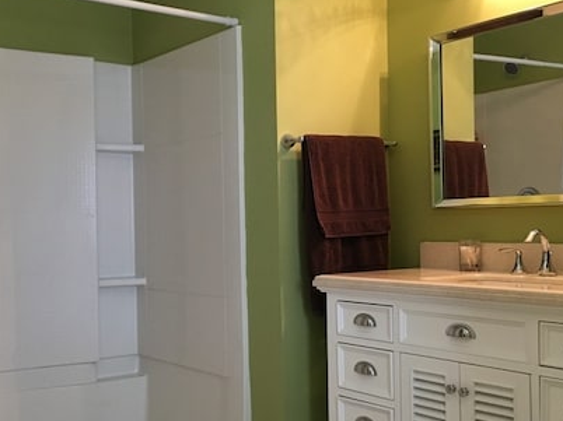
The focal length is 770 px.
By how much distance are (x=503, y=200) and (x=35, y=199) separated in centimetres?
188

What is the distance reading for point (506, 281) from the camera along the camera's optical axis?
2370mm

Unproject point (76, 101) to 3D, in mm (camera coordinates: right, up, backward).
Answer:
(-893, 476, -3330)

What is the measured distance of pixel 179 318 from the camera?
325cm

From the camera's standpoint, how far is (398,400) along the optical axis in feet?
7.79

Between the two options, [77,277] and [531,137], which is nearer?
[531,137]

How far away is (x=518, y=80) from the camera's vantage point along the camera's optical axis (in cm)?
262

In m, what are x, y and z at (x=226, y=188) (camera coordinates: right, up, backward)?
(-0.21, 0.09, -2.96)

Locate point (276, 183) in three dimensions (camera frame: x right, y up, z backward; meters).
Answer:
(-0.02, 0.09, -2.76)

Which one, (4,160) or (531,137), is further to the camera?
(4,160)

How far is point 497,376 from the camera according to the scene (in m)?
2.11

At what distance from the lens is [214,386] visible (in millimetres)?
3060

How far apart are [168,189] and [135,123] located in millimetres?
455

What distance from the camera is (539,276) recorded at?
97.4 inches

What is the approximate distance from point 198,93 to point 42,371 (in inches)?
53.2

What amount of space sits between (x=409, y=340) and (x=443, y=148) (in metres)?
0.81

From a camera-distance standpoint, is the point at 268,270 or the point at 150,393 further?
the point at 150,393

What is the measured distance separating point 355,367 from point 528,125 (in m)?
0.98

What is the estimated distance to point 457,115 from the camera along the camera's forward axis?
2.81 meters

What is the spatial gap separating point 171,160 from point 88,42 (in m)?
0.69

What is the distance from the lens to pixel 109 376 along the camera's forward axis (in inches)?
136
